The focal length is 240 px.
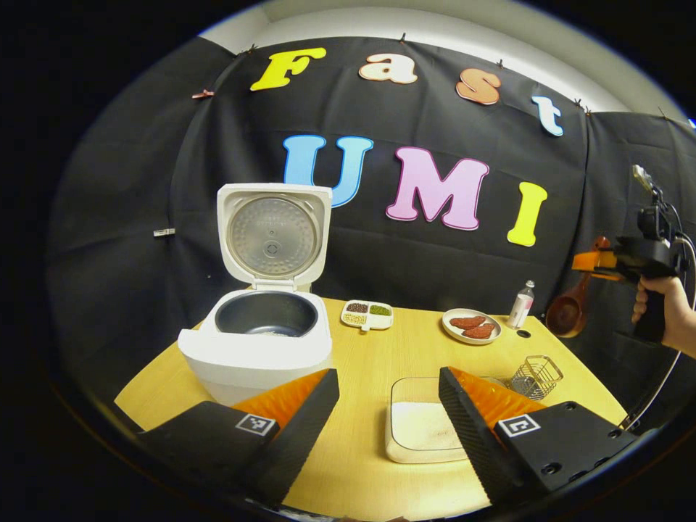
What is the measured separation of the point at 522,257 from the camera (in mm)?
692

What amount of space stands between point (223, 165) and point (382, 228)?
26.40 inches

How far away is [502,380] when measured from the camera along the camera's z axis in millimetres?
363

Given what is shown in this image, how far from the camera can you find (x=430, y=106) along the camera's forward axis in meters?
0.612

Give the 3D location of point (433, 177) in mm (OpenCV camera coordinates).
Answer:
(266, -312, 670)

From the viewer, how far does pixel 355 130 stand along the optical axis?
668 millimetres

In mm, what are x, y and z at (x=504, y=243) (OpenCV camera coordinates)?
(553, -77, 690)

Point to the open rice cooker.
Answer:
(262,333)

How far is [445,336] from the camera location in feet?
1.907

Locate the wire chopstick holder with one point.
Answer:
(536, 376)

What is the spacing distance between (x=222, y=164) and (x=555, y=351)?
1342 millimetres

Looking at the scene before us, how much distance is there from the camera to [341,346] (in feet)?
1.770

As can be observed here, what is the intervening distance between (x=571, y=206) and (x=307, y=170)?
1.089 meters

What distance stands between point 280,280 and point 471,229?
621 millimetres

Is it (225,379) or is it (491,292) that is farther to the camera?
(491,292)

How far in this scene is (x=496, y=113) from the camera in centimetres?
57.8

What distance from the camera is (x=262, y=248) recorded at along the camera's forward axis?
1.559 feet

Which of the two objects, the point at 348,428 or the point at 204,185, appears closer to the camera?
the point at 348,428

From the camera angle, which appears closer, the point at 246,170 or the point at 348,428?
the point at 348,428
